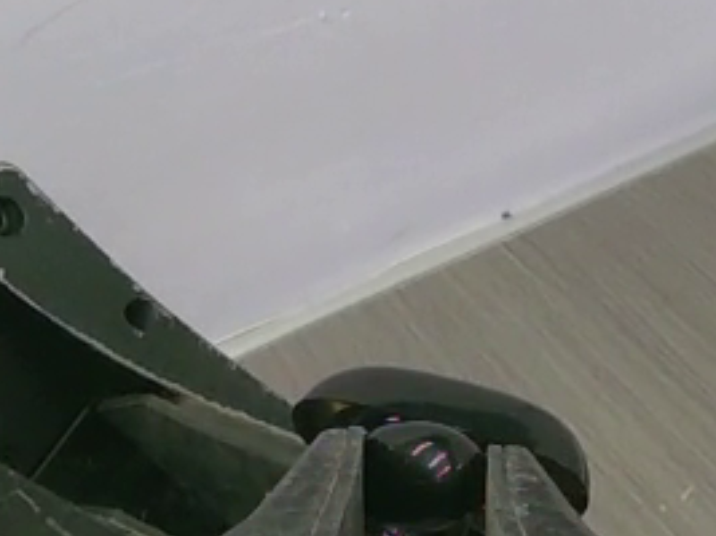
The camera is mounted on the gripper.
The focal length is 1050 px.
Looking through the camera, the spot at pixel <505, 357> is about 65.8 centimetres away.
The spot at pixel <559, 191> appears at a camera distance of 78.5 centimetres.
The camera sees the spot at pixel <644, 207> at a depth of 75.1 centimetres.
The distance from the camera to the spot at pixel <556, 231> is 74.4 centimetres.
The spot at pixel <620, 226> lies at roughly 73.9 centimetres from the camera.
